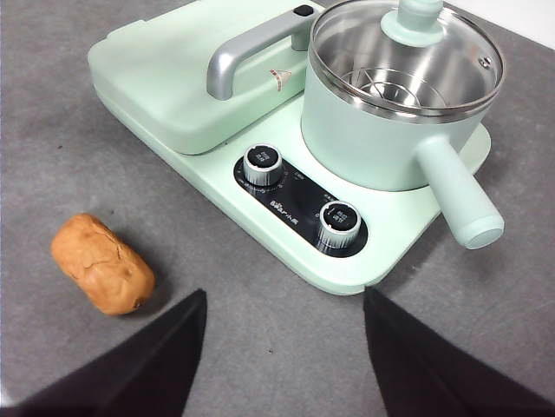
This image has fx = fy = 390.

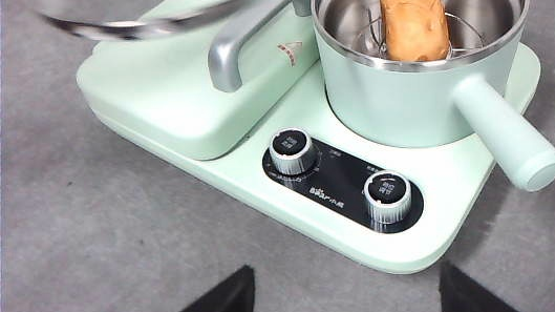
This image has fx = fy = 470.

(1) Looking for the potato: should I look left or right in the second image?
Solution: right
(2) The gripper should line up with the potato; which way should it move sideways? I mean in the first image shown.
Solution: left
